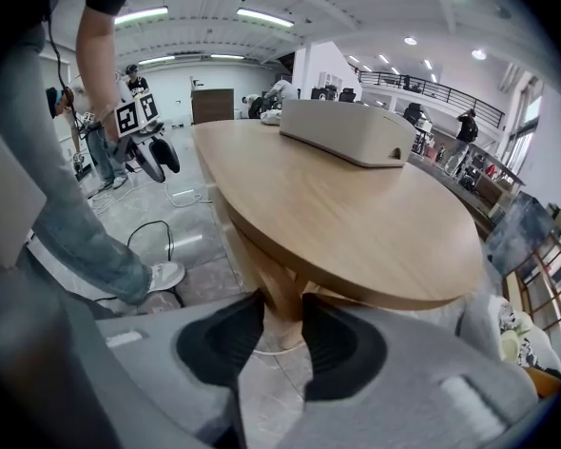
Please tell me the depth of the spot at pixel (289, 174) as seen from the camera. Answer in centimeters.
13.9
distance camera the spot at pixel (176, 104)
Answer in centimeters.
333.4
Now find how far the spot at pixel (229, 198) is from the spot at pixel (224, 140). Answer in centimeters.
22.2
Compute the depth difference, the spot at pixel (390, 182) minus the spot at pixel (229, 198). Answer in centimeters.
6.3
